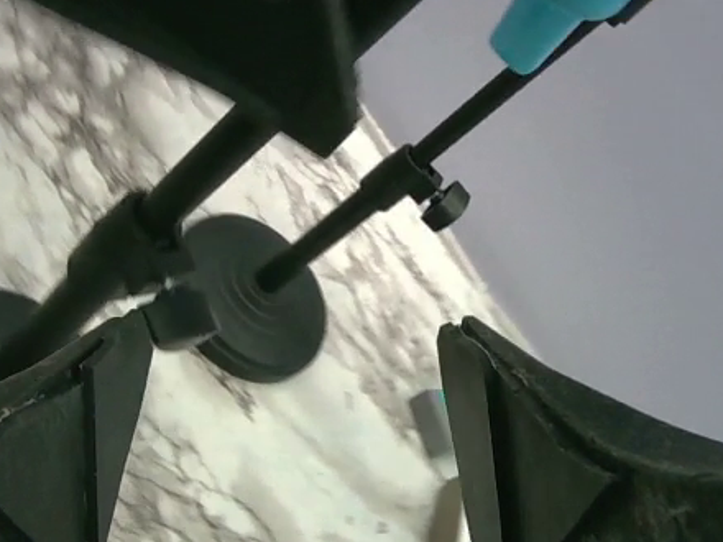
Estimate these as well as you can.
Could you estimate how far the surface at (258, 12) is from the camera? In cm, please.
around 12.3 cm
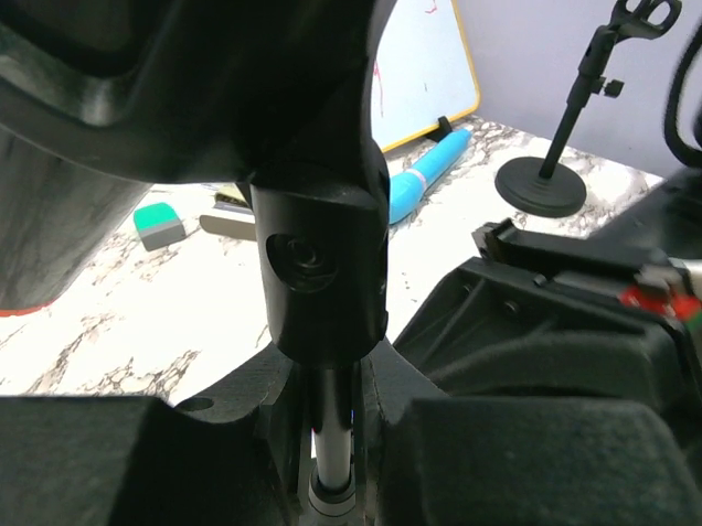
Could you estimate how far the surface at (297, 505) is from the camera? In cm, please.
around 9.2 cm
